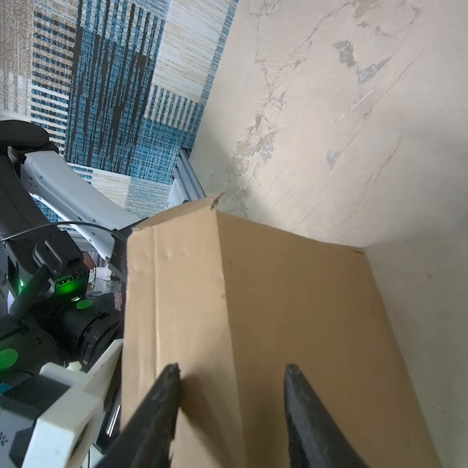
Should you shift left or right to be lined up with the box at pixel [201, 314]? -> left
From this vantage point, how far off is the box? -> 9.8 centimeters
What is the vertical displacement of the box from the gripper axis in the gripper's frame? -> up by 1.7 centimeters
